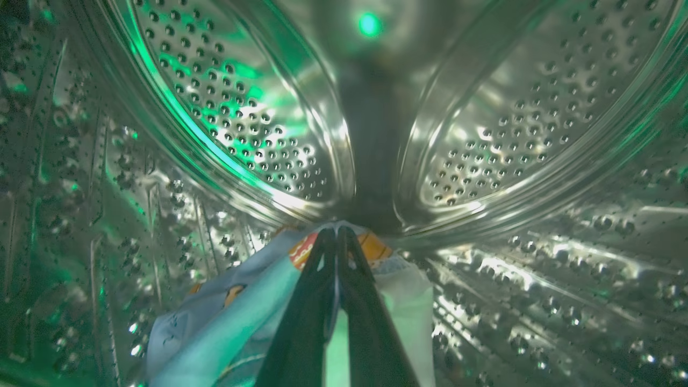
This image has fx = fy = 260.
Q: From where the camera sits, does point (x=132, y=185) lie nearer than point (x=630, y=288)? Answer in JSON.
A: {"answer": false}
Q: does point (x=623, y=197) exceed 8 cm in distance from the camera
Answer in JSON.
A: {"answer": true}
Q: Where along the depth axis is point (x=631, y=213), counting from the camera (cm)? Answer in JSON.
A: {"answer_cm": 16.7}
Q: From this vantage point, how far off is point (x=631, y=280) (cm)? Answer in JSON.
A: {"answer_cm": 15.6}
